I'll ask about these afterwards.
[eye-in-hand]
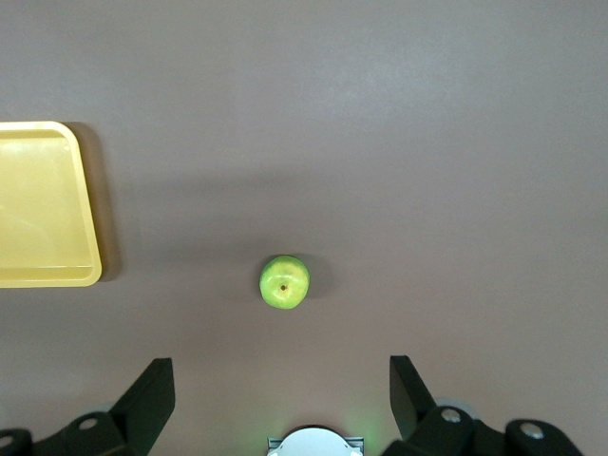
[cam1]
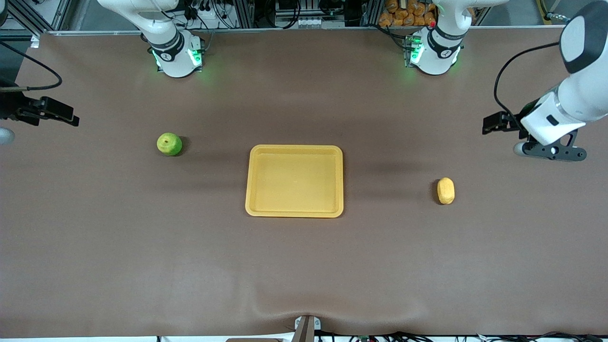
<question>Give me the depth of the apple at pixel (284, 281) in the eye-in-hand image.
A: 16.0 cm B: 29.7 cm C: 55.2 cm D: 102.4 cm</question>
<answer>C: 55.2 cm</answer>
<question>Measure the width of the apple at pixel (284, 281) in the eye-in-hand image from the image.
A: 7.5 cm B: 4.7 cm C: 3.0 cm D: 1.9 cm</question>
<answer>A: 7.5 cm</answer>
